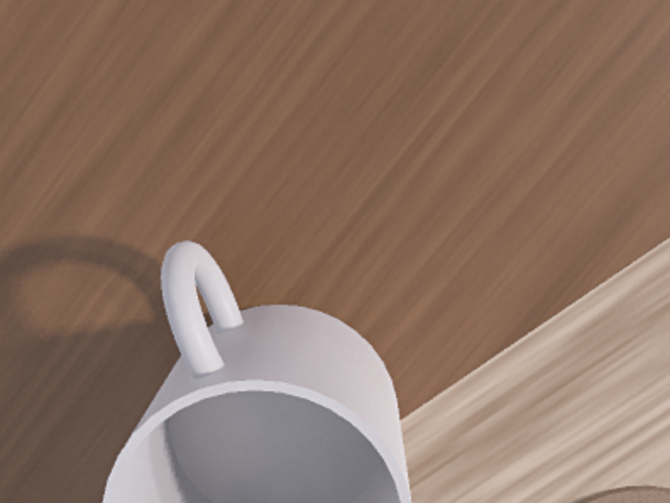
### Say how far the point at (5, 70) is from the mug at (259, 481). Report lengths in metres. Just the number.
0.178

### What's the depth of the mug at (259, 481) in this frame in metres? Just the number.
0.355

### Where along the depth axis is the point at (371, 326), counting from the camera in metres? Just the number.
0.348

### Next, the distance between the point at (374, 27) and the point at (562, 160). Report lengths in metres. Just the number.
0.083

